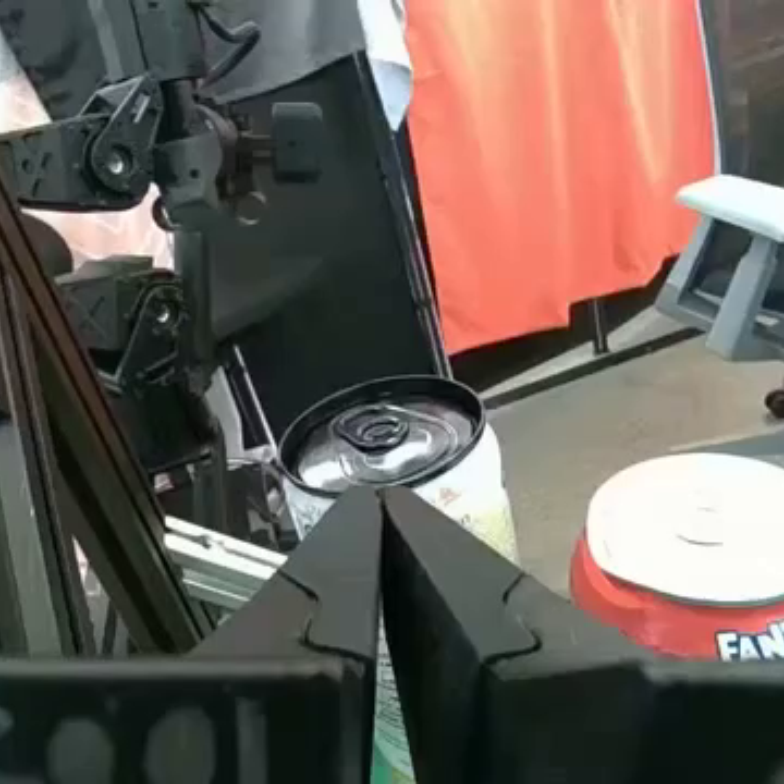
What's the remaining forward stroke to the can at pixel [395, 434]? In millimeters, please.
67 millimeters
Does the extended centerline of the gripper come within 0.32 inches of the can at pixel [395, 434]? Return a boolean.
false
